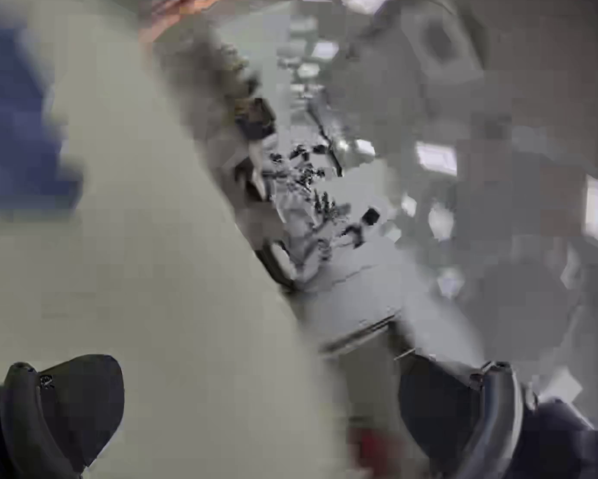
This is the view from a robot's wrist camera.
Of the pair the spot at (117, 222) and the spot at (164, 425), the one farther out is the spot at (117, 222).
The estimated depth of the spot at (298, 395) from the camera is 63.4 centimetres.
distance from the spot at (352, 237) to the spot at (394, 421) is roughly 201.5 centimetres
Checking the spot at (394, 421) against the spot at (352, 237), the one with less depth is the spot at (394, 421).
The camera sees the spot at (364, 322) at a depth of 296.9 centimetres.
From the look of it, the spot at (330, 388) is 91.8 centimetres from the camera.
